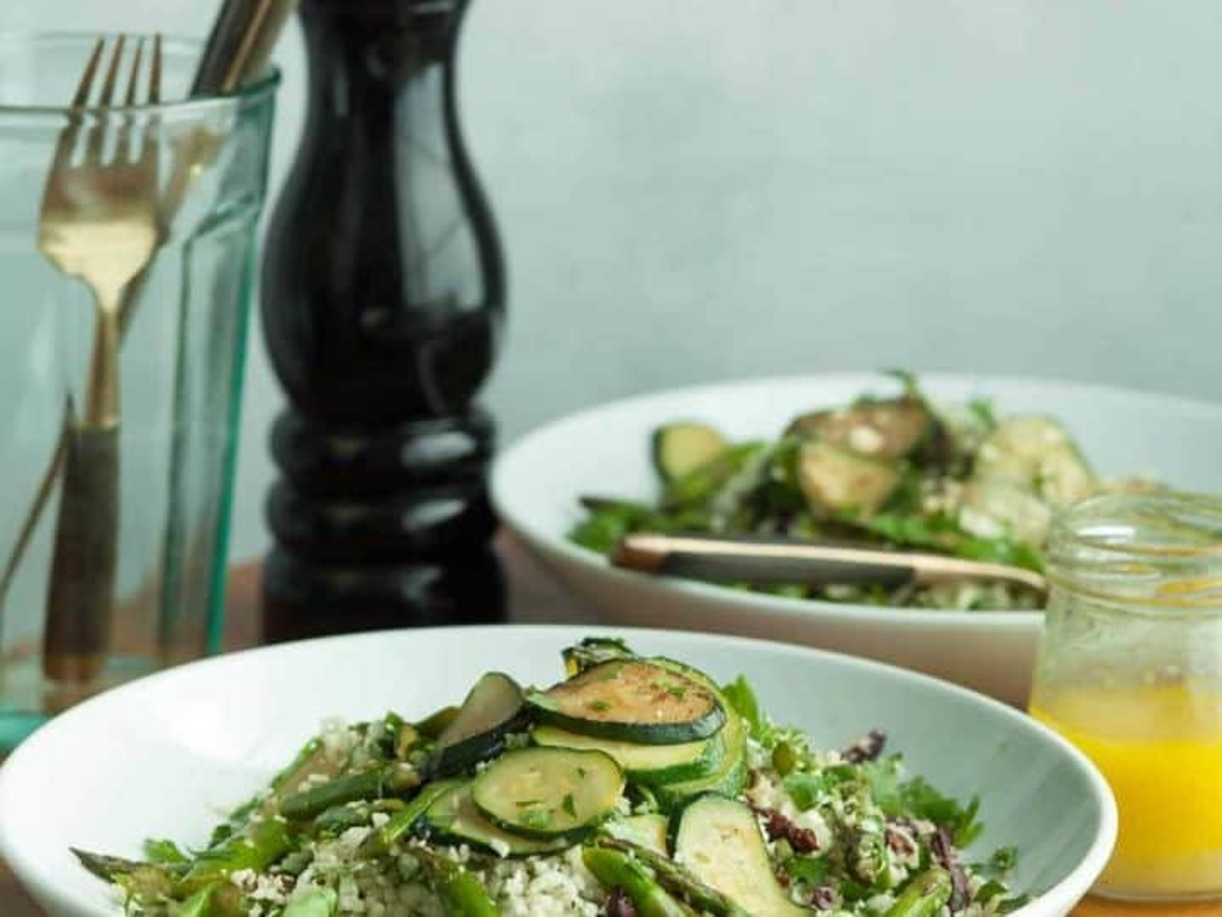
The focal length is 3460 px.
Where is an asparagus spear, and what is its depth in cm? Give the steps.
Location: (350, 790)
Endpoints: (280, 809), (416, 773)
Apparent size = sqrt((416 - 280)^2 + (809 - 773)^2) = 141 px
Physical size ≈ 3.1 cm
Depth = focal length * physical size / apparent size = 3460 * 3.1 / 141 = 76.1 cm
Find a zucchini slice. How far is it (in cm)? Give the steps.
Location: (632, 705)
Endpoints: (526, 698), (723, 710)
Apparent size = sqrt((723 - 526)^2 + (710 - 698)^2) = 197 px
Physical size ≈ 4.3 cm
Depth = focal length * physical size / apparent size = 3460 * 4.3 / 197 = 75.5 cm
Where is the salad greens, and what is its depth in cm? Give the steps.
Location: (869, 491)
Endpoints: (584, 501), (1134, 486)
Apparent size = sqrt((1134 - 584)^2 + (501 - 486)^2) = 550 px
Physical size ≈ 16.7 cm
Depth = focal length * physical size / apparent size = 3460 * 16.7 / 550 = 105.1 cm
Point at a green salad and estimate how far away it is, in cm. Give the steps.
Location: (579, 815)
Endpoints: (84, 856), (973, 809)
Apparent size = sqrt((973 - 84)^2 + (856 - 809)^2) = 890 px
Physical size ≈ 19.3 cm
Depth = focal length * physical size / apparent size = 3460 * 19.3 / 890 = 75.0 cm
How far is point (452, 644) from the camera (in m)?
0.873
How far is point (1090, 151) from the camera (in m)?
1.333
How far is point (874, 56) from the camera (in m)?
1.320
